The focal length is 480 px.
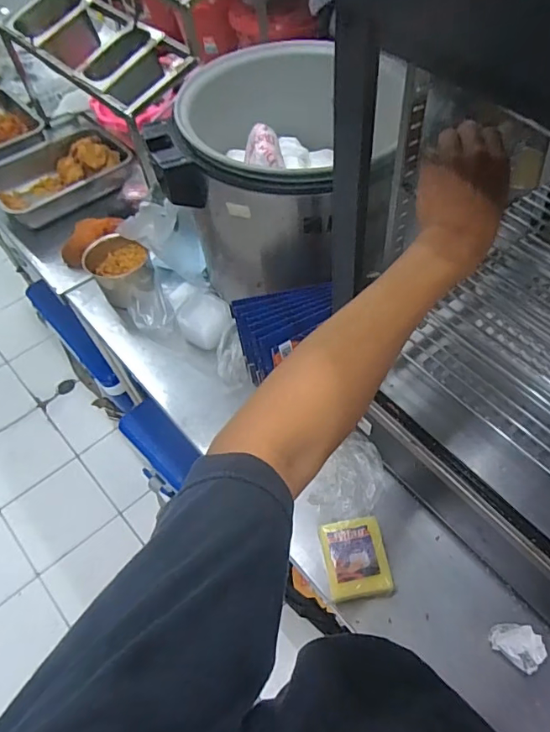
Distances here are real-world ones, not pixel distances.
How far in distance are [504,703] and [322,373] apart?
0.51 meters

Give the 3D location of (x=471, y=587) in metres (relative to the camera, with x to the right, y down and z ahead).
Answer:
(0.269, 0.303, 0.606)

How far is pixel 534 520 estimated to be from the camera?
544 mm

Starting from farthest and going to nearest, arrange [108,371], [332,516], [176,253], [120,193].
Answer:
[108,371]
[120,193]
[176,253]
[332,516]

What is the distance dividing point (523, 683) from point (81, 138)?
135.4 centimetres

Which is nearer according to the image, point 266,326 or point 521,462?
point 521,462

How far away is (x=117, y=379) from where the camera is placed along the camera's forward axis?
52.01 inches

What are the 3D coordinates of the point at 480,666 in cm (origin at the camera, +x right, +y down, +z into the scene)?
(26.0, 37.9, 54.8)

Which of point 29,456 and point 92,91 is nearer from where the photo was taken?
point 92,91

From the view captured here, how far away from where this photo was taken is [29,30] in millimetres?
1245

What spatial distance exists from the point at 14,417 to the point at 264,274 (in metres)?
1.49

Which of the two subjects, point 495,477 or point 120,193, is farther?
point 120,193

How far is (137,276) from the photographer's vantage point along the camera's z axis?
97.4cm

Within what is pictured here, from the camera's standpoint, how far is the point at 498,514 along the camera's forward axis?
53.2cm

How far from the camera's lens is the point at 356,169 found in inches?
16.73

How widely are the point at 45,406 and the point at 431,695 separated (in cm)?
181.6

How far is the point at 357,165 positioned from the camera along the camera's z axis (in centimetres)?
42.2

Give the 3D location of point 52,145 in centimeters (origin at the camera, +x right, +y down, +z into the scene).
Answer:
(-51.1, -50.4, 123.5)

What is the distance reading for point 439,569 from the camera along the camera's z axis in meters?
0.62

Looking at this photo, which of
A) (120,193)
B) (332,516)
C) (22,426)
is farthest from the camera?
(22,426)

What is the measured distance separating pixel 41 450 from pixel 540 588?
169.5 centimetres

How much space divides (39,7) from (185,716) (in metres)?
1.51

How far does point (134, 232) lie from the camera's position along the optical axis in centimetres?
88.3
